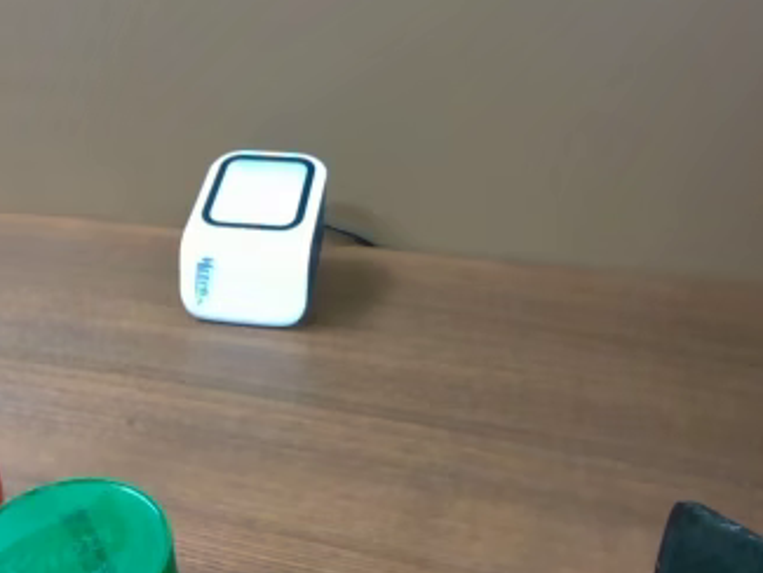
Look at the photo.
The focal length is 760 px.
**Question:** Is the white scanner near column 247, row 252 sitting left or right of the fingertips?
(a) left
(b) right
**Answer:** a

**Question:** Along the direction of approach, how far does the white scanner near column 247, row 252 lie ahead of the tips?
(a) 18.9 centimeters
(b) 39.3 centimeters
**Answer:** b

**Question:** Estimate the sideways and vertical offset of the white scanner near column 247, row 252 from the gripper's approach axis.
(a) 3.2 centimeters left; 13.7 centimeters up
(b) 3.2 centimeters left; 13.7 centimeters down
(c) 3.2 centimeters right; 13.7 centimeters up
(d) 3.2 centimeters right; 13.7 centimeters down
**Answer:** b

